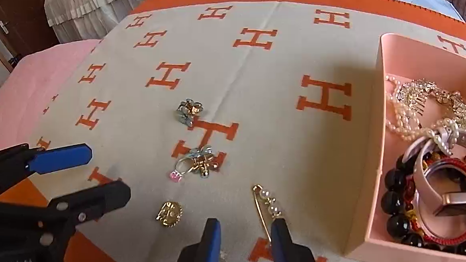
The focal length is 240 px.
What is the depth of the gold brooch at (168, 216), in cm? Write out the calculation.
True size ≈ 2.0 cm
Edge pixels: (164, 226), (176, 201)
Size in pixels = √((176 - 164)² + (226 - 201)²) = 28 px
Distance from the camera = focal length · true size / size in pixels = 240 · 2.0 / 28 = 17.1 cm
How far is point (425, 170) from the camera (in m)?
0.127
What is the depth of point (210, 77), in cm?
23.6
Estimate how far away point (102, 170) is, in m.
0.206
